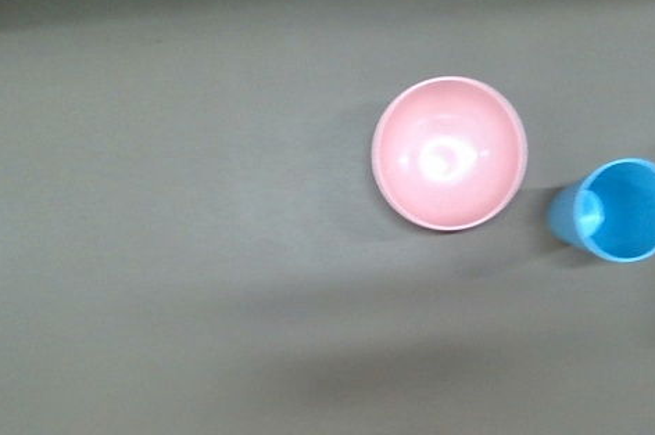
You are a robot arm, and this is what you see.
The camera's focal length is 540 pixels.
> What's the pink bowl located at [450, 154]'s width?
14.2 cm
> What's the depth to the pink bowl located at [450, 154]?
52.4 cm
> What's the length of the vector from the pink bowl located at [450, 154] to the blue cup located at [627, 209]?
17.2 cm
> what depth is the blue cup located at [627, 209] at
49.3 cm
